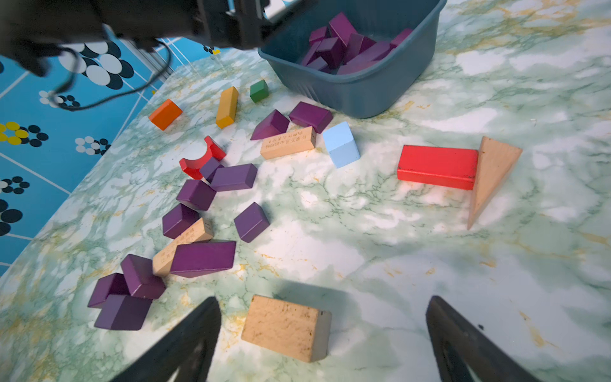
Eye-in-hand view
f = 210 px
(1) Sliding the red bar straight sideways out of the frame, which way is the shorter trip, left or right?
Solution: right
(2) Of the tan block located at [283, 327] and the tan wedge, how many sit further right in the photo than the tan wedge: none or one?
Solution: none
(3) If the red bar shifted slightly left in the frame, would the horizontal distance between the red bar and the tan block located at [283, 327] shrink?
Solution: yes
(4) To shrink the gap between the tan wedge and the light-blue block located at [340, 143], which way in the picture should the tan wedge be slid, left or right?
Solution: left
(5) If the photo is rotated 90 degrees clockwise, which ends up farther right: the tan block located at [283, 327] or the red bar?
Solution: the red bar
